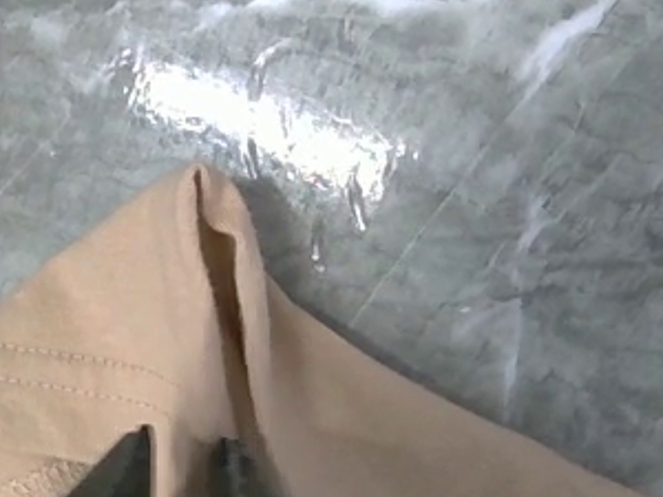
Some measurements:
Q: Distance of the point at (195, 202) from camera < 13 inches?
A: yep
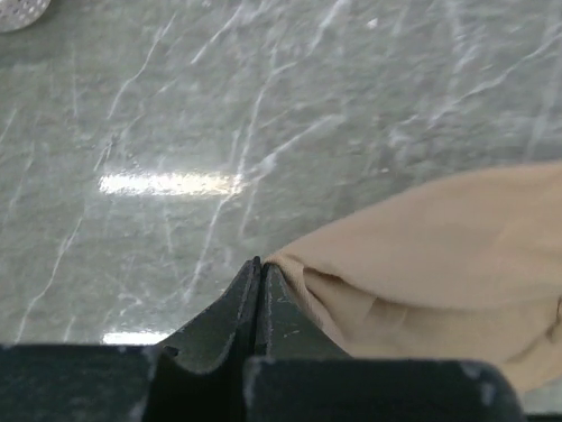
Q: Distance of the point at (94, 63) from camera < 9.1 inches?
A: nope
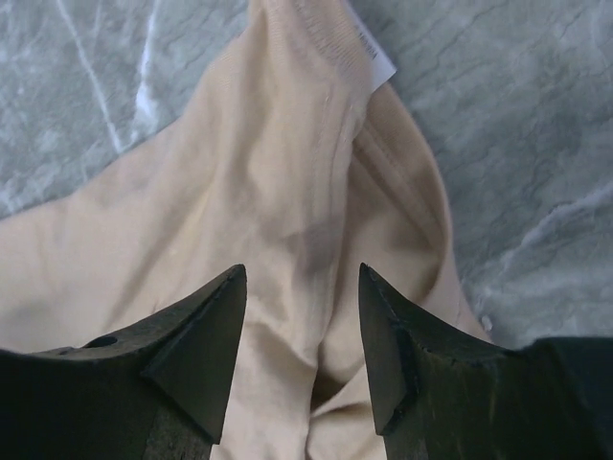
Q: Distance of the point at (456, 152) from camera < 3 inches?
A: nope
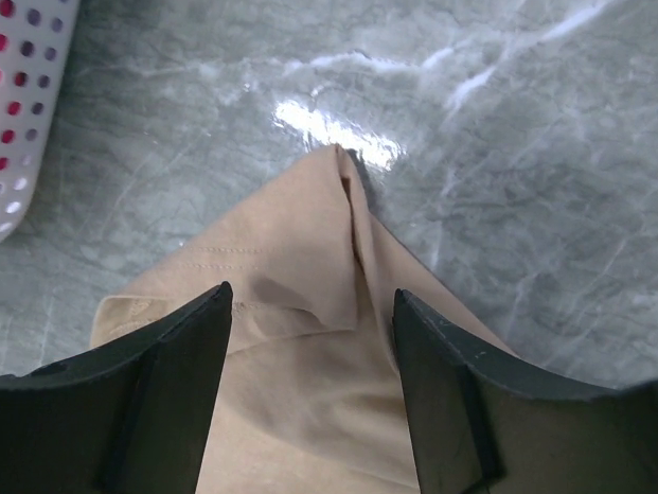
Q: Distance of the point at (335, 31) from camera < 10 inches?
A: yep
